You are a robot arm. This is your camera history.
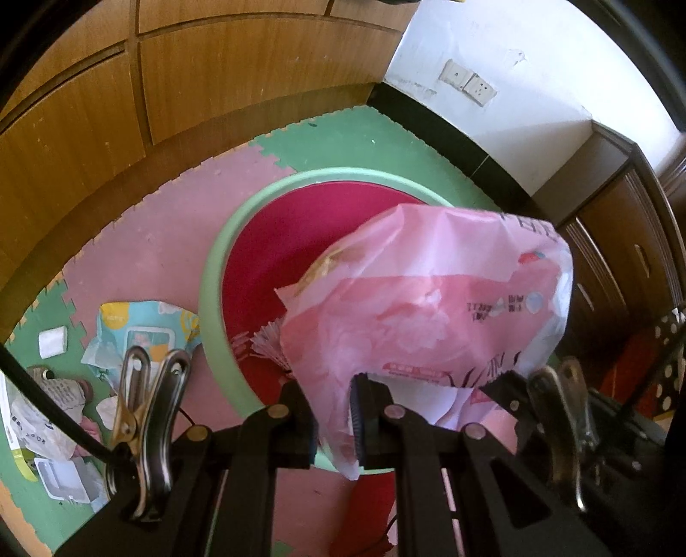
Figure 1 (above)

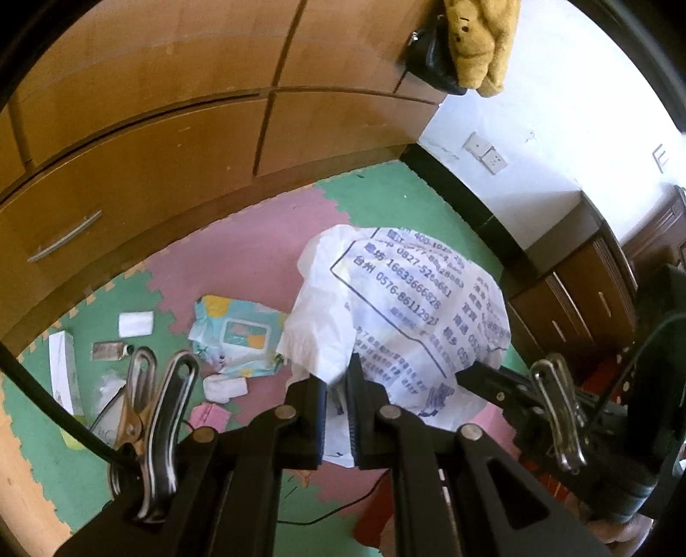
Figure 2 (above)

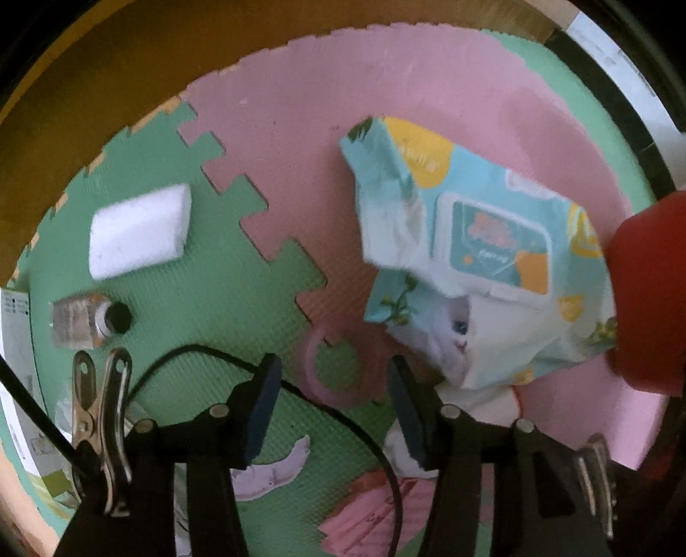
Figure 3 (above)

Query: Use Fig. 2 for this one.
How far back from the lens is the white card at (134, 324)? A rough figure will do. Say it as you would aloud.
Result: Sixteen inches.
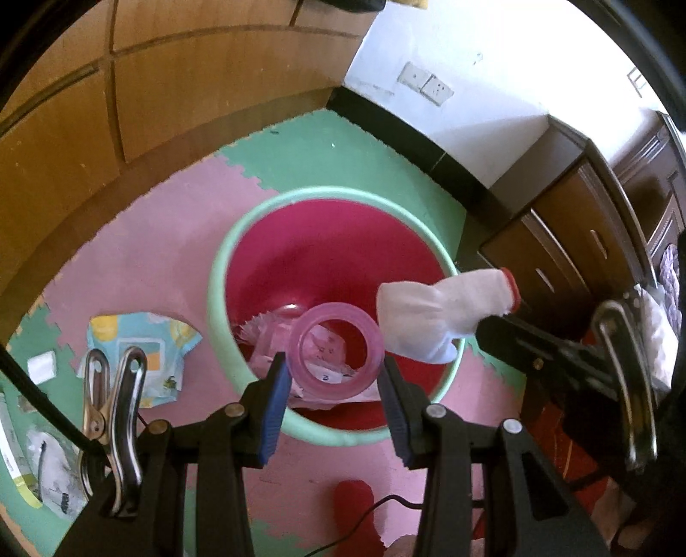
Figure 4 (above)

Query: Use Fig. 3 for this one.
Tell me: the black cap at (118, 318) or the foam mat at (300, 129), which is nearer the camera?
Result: The black cap.
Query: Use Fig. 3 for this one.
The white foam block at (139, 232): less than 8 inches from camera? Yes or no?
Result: Yes.
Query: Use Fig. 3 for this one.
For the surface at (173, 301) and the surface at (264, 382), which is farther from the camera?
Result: The surface at (173, 301).
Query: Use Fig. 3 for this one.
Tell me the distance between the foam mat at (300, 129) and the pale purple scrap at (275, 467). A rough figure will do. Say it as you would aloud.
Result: Nine inches.
